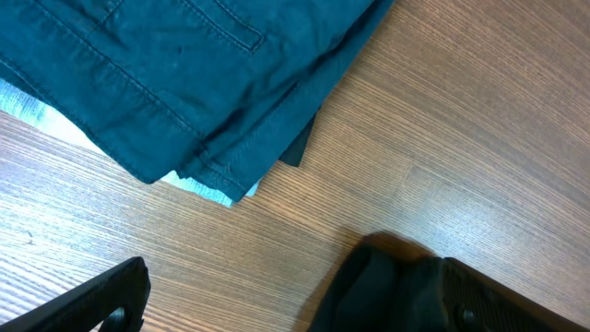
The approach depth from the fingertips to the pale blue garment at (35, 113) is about 0.128 meters.
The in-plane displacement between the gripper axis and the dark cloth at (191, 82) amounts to 0.056 meters to the left and 0.042 meters up.
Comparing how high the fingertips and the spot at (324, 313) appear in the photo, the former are higher.
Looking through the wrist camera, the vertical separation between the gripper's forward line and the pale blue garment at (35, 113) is 0.015 meters up.
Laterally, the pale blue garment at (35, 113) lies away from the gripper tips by 0.179 meters to the left.
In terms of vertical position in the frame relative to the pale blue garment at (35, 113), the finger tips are further down.
